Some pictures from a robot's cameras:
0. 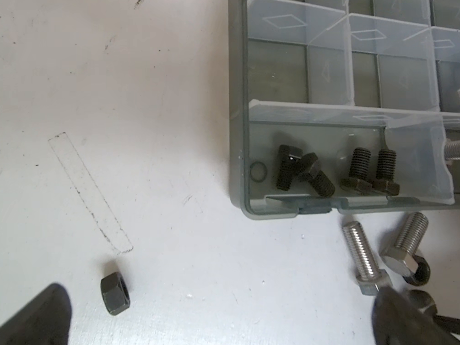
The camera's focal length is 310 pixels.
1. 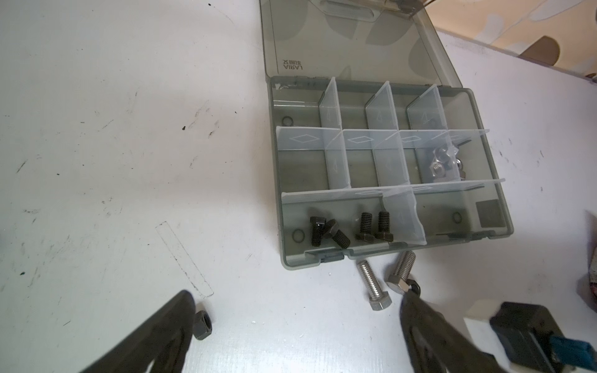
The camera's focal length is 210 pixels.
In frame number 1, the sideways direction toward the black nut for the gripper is left.
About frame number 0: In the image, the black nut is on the left.
